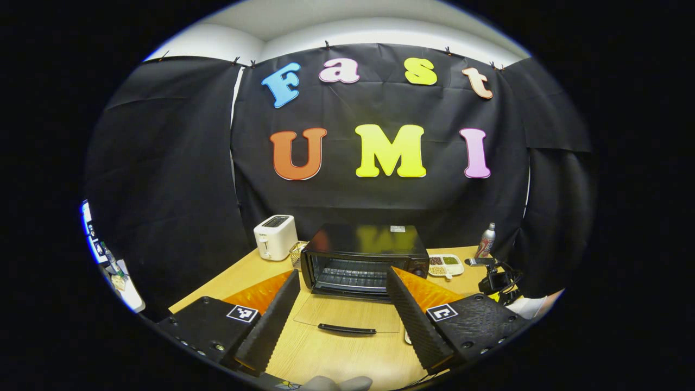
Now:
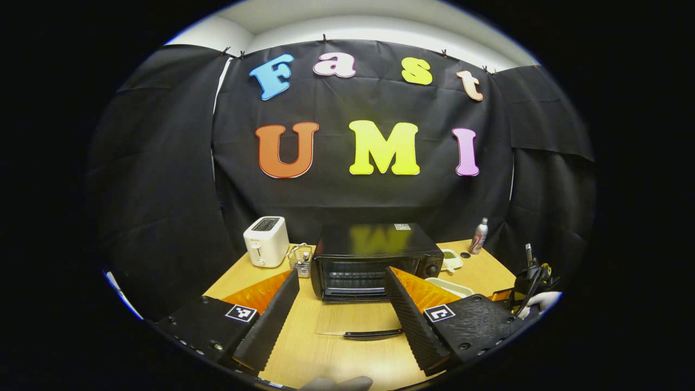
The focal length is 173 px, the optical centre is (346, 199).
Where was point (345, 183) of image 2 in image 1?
[353, 185]
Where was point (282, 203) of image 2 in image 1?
[294, 203]
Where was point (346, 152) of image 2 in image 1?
[352, 155]
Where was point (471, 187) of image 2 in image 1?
[483, 190]
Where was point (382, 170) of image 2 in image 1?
[388, 173]
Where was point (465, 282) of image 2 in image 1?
[461, 289]
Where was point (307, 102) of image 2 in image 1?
[315, 109]
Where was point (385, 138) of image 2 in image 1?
[391, 141]
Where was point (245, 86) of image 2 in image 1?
[259, 94]
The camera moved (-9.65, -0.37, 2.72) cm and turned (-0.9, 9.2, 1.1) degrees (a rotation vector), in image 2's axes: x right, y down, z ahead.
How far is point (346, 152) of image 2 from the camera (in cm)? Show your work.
Same point in image 1: (352, 155)
Lens distortion: too large to triangulate
Depth by eye ≈ 72.3 cm
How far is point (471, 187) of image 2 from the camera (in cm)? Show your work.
Same point in image 1: (483, 190)
Lens distortion: too large to triangulate
Depth by eye ≈ 72.6 cm
